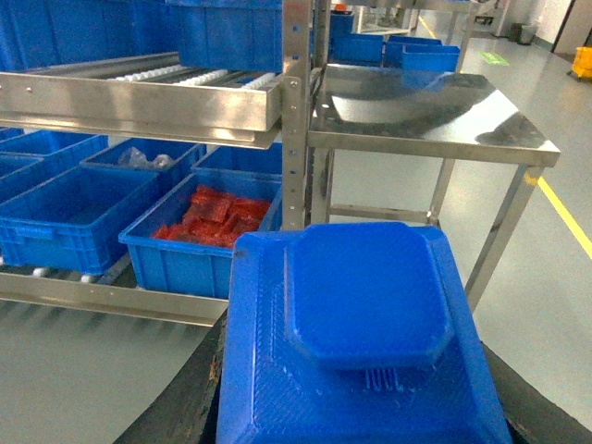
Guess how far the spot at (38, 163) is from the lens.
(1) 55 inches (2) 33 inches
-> 1
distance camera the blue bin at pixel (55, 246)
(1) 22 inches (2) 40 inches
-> 2
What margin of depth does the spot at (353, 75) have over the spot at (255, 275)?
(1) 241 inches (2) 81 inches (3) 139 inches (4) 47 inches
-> 4
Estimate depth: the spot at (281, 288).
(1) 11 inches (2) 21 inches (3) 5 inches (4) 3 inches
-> 4
